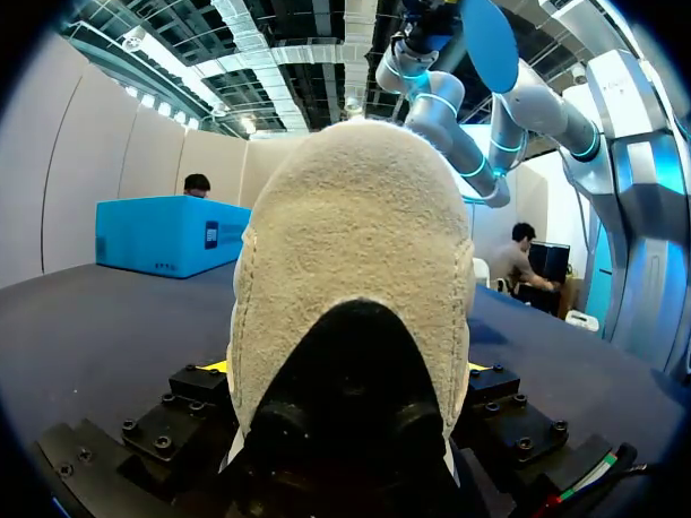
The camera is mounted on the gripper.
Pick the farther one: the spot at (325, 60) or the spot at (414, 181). spot at (325, 60)
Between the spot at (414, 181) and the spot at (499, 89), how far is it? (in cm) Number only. 29
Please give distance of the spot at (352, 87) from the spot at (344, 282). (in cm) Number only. 570
